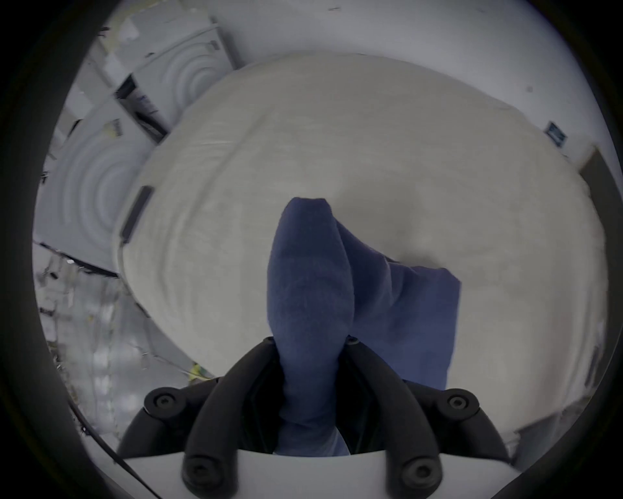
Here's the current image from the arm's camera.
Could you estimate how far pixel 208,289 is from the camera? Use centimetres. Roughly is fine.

23 centimetres

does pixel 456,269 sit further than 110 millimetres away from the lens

yes

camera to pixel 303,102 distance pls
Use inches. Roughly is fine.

13 inches

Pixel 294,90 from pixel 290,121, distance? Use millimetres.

166 millimetres

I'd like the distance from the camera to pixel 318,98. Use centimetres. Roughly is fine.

32 centimetres

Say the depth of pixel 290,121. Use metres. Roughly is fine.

0.30 metres

